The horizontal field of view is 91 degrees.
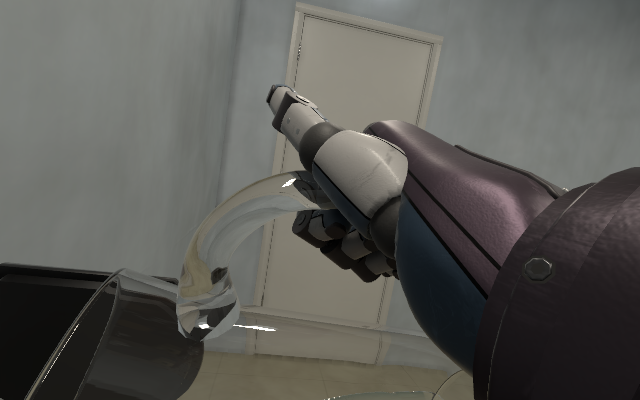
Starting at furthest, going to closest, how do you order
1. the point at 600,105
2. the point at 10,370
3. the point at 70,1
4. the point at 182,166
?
the point at 600,105
the point at 182,166
the point at 70,1
the point at 10,370

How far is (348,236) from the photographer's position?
118mm

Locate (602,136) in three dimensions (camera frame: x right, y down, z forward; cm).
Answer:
(192.6, -43.3, 214.3)

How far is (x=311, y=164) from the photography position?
101 millimetres

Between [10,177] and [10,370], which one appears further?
[10,177]

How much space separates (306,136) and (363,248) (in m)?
0.046

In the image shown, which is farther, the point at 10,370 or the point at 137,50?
the point at 137,50

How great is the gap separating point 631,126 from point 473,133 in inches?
45.86

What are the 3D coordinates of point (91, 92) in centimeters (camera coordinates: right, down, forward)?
(-38.9, -18.3, 53.5)

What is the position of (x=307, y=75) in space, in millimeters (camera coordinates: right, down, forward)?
(-73, -731, 1845)

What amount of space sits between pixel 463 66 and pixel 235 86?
1.394 m

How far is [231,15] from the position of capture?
1552 mm

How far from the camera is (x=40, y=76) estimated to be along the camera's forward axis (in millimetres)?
421

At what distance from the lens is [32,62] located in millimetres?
405

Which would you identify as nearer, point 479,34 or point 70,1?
point 70,1

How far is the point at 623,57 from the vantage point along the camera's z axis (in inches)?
81.86

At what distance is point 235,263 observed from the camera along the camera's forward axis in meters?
1.944

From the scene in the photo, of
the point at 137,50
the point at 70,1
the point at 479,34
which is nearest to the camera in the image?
the point at 70,1

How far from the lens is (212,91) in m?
1.391

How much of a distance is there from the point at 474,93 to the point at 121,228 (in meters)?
2.046

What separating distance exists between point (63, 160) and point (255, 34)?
5.084 feet

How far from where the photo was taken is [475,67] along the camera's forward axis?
6.433ft

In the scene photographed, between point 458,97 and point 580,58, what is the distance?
86.9 cm
